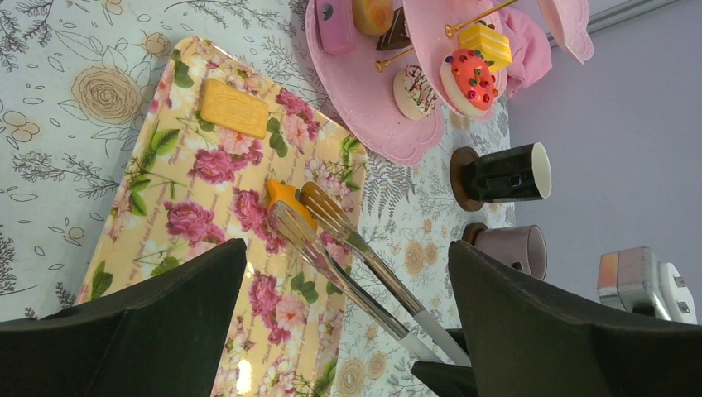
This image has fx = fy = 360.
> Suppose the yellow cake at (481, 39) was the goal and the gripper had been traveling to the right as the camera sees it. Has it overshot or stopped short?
stopped short
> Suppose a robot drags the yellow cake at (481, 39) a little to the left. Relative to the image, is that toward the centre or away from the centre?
toward the centre
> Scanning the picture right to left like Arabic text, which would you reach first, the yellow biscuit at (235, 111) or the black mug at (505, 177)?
the black mug
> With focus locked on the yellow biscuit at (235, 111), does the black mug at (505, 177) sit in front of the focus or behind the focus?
behind the focus
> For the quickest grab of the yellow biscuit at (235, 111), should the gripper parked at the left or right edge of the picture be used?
left
